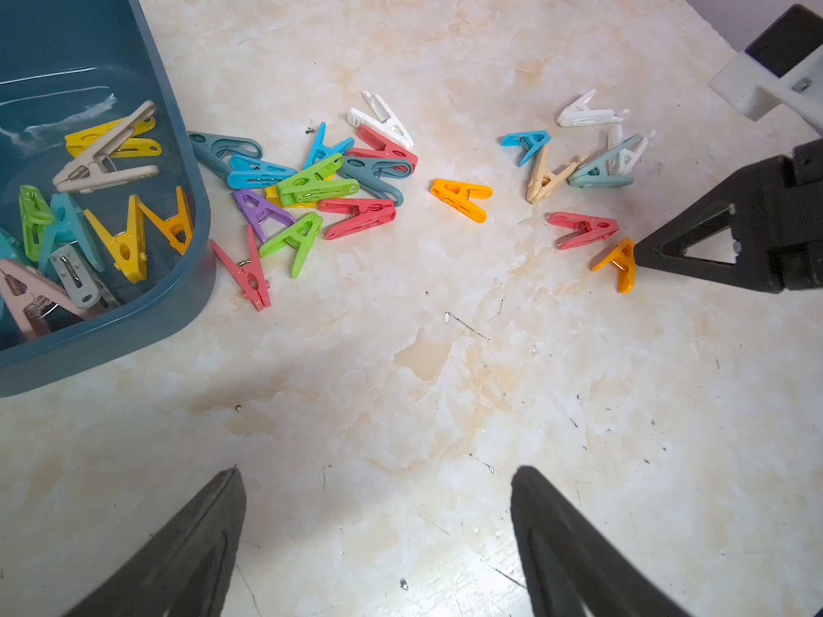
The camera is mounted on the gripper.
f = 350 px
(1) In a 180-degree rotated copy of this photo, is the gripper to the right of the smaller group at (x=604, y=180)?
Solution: yes
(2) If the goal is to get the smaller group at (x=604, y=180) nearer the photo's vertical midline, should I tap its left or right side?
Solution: right
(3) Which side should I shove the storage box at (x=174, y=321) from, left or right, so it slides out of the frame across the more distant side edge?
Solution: left
